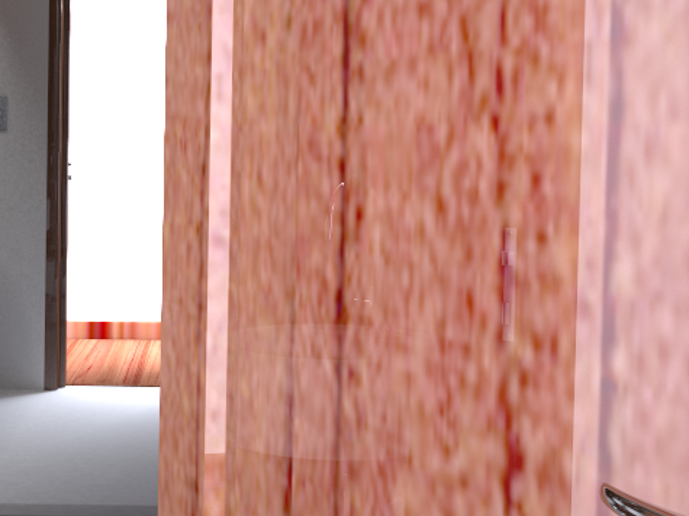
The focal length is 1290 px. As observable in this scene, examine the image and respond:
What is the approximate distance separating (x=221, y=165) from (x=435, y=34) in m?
0.27

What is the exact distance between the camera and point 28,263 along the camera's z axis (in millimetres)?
3617

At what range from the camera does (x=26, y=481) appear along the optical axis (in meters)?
3.67

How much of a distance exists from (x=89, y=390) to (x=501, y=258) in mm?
3163

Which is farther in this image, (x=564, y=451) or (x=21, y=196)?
(x=21, y=196)

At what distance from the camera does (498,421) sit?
0.64 meters

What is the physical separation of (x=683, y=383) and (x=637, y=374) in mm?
26

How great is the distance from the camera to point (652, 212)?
545 mm

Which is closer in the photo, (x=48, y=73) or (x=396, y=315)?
(x=396, y=315)

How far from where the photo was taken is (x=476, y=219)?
25.5 inches

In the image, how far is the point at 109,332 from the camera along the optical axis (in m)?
3.66

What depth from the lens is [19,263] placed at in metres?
3.61

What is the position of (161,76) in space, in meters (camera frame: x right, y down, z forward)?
(-0.52, -0.52, 3.61)

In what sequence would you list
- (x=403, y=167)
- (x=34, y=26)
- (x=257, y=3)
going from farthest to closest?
1. (x=34, y=26)
2. (x=257, y=3)
3. (x=403, y=167)

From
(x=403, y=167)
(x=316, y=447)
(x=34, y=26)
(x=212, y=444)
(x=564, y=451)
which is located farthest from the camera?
(x=34, y=26)

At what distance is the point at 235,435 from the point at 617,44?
1.47 feet

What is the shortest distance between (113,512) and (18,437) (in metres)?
0.35

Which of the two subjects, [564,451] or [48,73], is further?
[48,73]

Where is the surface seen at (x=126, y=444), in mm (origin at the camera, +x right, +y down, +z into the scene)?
(-625, 535, 3692)

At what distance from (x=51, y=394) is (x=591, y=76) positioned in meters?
3.26

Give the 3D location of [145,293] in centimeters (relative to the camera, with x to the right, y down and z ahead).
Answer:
(-57, 10, 366)

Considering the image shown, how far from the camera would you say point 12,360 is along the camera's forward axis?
364cm

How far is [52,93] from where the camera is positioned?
3.58 metres
